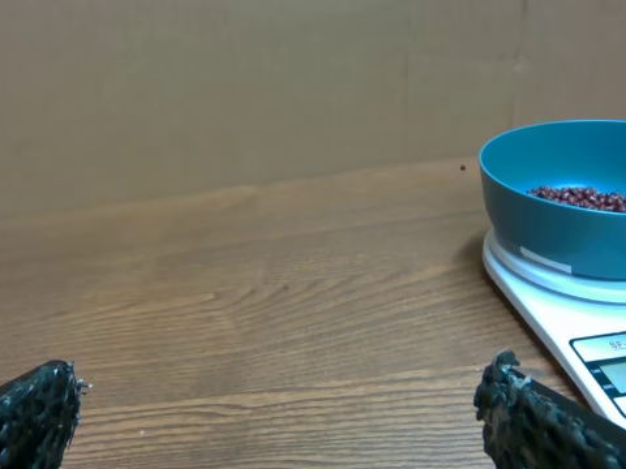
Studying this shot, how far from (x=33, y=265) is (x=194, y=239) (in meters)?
0.191

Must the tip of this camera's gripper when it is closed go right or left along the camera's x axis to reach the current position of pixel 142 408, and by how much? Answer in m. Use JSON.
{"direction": "left", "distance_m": 0.112}

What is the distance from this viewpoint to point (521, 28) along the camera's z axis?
54.4 cm

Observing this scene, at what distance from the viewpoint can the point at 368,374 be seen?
297 millimetres

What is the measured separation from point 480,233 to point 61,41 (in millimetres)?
534

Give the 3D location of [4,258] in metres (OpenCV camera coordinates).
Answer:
(-0.375, 0.029, 0.490)

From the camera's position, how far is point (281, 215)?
510 mm

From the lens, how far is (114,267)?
17.62 inches

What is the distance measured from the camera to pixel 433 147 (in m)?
0.613

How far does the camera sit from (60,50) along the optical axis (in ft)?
1.647

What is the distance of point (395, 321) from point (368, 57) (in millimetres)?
358

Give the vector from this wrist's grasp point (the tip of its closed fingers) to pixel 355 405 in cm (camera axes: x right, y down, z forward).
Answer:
(3.4, 7.7, 18.1)

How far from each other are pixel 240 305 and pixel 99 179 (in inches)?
13.87

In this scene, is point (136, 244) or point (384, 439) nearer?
point (384, 439)

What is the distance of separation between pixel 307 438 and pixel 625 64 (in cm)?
63.2

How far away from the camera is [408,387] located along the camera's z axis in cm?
28.4

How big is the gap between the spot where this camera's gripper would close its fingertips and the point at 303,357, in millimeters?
227

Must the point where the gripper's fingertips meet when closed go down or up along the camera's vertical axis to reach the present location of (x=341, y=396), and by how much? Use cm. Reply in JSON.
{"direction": "down", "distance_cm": 7.4}

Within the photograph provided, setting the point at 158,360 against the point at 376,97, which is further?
the point at 376,97

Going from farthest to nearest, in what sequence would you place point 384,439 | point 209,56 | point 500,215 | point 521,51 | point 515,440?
1. point 521,51
2. point 209,56
3. point 500,215
4. point 384,439
5. point 515,440

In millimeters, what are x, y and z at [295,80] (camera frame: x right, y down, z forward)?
(-24, -200, 548)

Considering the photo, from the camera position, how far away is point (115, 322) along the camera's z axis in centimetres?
37.0

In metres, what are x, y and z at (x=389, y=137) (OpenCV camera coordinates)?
(0.105, -0.136, 0.599)

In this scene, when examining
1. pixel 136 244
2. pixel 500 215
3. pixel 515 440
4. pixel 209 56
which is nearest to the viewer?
pixel 515 440

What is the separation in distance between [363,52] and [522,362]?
0.409 metres

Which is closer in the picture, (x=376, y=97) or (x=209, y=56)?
(x=209, y=56)

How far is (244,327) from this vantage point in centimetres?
34.8
